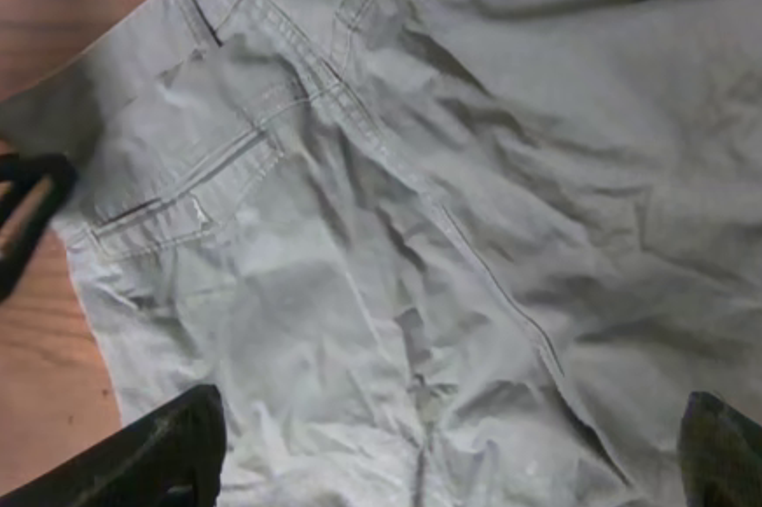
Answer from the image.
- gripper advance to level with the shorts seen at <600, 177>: 7 inches
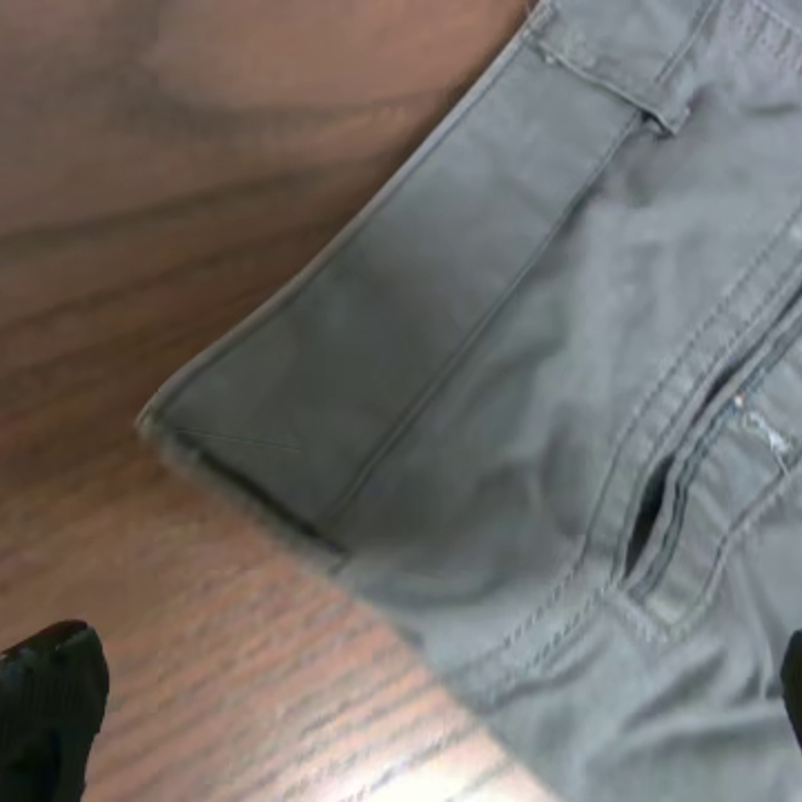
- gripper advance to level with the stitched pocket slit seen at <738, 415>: 4 inches
